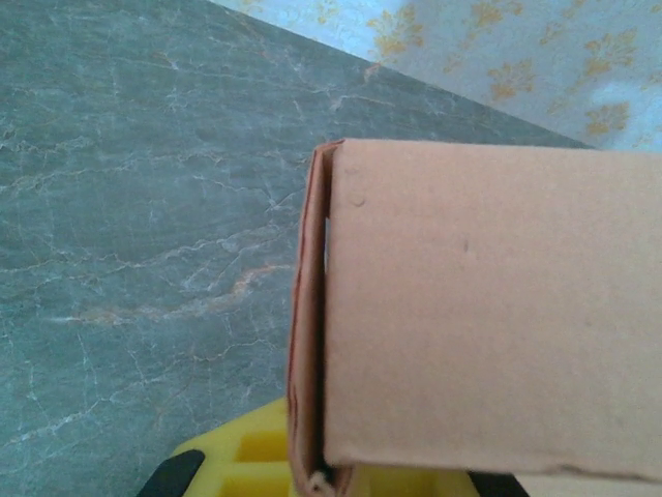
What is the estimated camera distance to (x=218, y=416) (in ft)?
0.688

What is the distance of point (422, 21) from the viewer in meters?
0.388

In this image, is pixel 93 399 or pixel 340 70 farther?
pixel 340 70

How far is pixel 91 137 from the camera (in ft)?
0.854

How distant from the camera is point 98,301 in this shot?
21.5cm

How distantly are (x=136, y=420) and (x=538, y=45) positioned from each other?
471mm

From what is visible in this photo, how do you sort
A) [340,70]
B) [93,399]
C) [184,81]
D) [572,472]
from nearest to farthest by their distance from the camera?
[572,472]
[93,399]
[184,81]
[340,70]

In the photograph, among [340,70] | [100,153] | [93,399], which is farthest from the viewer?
[340,70]

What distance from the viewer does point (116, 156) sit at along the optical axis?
26.0 centimetres

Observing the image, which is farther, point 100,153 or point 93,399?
point 100,153

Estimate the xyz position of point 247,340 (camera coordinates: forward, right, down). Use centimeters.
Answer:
(23.4, -4.5, 5.2)

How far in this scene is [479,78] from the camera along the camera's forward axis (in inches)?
17.26

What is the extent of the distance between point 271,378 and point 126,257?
0.353ft

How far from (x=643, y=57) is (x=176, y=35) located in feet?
1.509

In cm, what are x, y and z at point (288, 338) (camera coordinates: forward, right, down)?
(24.3, -2.3, 5.3)

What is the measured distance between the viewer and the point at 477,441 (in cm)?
4.0

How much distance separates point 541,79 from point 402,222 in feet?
1.600

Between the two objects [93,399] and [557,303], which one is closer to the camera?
[557,303]

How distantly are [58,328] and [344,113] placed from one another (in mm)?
275

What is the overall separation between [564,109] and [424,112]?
189mm

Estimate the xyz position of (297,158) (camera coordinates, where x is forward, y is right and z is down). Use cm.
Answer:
(31.8, -2.2, -7.1)

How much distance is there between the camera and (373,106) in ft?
1.267

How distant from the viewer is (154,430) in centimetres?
19.6
